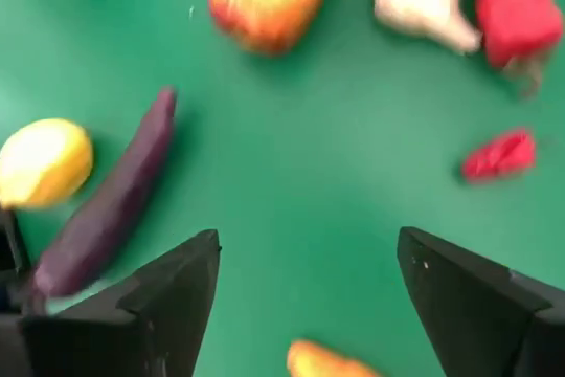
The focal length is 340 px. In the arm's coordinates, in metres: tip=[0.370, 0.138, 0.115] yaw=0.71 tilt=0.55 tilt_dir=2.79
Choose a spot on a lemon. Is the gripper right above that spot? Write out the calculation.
Lemon: pixel (42, 168)
Where the gripper would land: (339, 234)
Gap right in the image ≈ -0.193 m
Gap up in the image ≈ 0.044 m
Image right, in the arm's axes = (cos(yaw), sin(yaw)) = (cos(0.71), sin(0.71)) = (0.758, 0.652)
Image up, in the arm's axes = (-sin(yaw), cos(yaw)) = (-0.652, 0.758)
Move = gap right × image right + gap up × image up = -0.193 × (0.758, 0.652) + 0.044 × (-0.652, 0.758) = (-0.175, -0.092) m
Target = tip + move = (0.370, 0.138) + (-0.175, -0.092) = (0.195, 0.046) m
Length of the move = √((-0.175)² + (-0.092)²) = 0.198 m
Lined up (within 0.02 m)? 0.198 ≥ 0.02, so no
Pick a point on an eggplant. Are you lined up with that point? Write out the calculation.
Eggplant: pixel (84, 247)
Where the gripper would land: (339, 234)
Gap right in the image ≈ -0.168 m
Gap up in the image ≈ -0.010 m
Image right, in the arm's axes = (cos(yaw), sin(yaw)) = (cos(0.71), sin(0.71)) = (0.758, 0.652)
Image up, in the arm's axes = (-sin(yaw), cos(yaw)) = (-0.652, 0.758)
Move = gap right × image right + gap up × image up = -0.168 × (0.758, 0.652) + (-0.010) × (-0.652, 0.758) = (-0.121, -0.117) m
Target = tip + move = (0.370, 0.138) + (-0.121, -0.117) = (0.249, 0.021) m
Length of the move = √((-0.121)² + (-0.117)²) = 0.168 m
Lined up (within 0.02 m)? 0.168 ≥ 0.02, so no
